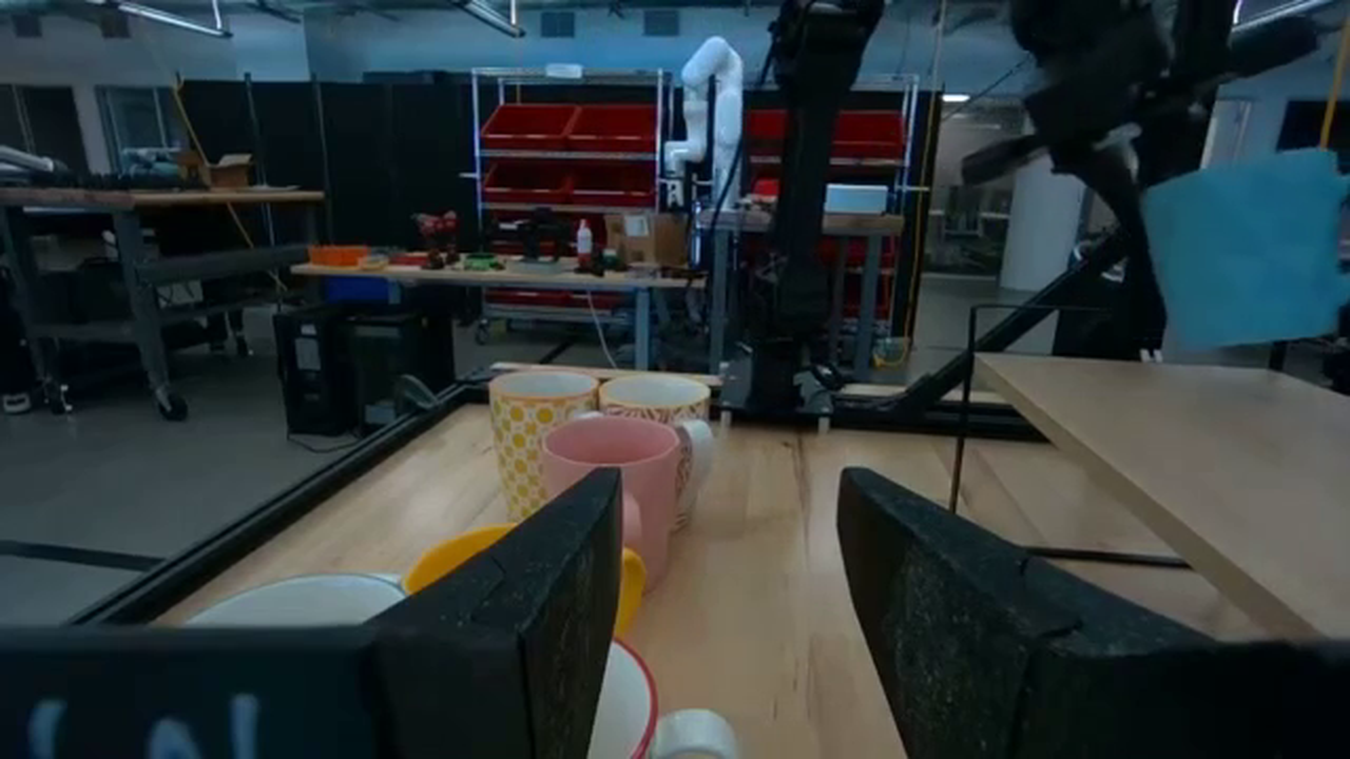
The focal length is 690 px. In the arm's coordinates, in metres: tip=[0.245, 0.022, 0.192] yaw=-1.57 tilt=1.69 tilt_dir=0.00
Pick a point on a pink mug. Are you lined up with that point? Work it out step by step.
Pink mug: at (629, 443)
Where the gripper would land if lowered straight down: below the picture
Error right in the picture ~ -0.041 m
Error up in the picture ~ 0.352 m
Picture right, in the arm's axes = (cos(yaw), sin(yaw)) = (cos(-1.57), sin(-1.57)) = (0.001, -1.000)
Picture up, in the arm's axes = (-sin(yaw), cos(yaw)) = (1.000, 0.001)
Move = error right * picture right + error up * picture up = -0.041 * (0.001, -1.000) + 0.352 * (1.000, 0.001) = (0.352, 0.041) m
New position = tip + move = (0.245, 0.022) + (0.352, 0.041) = (0.597, 0.063) m
Length of the move = sqrt(0.352**2 + 0.041**2) = 0.354 m
Lined up (within 0.02 m)? 0.354 >= 0.02, so no
